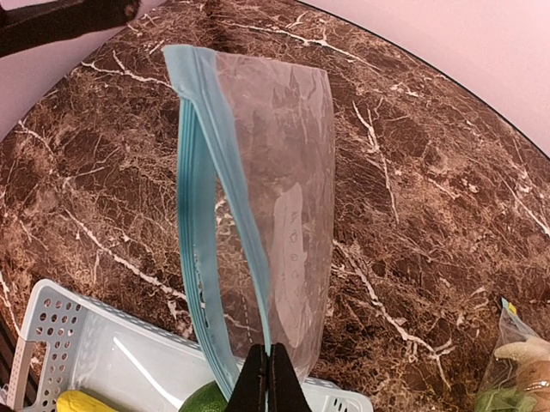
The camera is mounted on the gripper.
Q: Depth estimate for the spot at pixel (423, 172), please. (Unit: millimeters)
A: 321mm
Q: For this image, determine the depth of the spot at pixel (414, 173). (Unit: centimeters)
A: 32.1cm
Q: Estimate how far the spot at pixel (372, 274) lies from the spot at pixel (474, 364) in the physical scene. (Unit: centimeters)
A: 16.7cm
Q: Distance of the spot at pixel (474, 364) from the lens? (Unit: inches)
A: 9.3in
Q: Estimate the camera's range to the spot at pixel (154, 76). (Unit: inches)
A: 15.6in
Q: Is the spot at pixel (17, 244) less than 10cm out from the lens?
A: no
